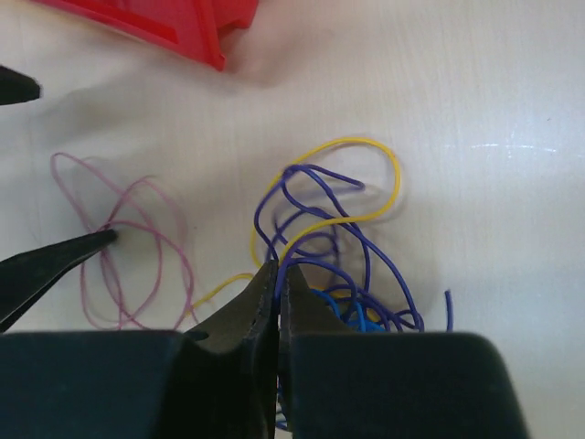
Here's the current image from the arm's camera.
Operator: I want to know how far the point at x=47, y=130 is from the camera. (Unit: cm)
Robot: 21.7 cm
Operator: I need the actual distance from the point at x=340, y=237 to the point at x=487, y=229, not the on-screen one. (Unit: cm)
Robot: 5.9 cm
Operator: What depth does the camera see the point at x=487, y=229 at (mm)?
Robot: 140 mm
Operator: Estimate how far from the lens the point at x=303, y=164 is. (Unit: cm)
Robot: 16.4 cm
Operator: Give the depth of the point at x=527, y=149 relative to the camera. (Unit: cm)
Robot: 13.4 cm
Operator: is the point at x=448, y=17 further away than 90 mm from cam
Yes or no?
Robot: Yes
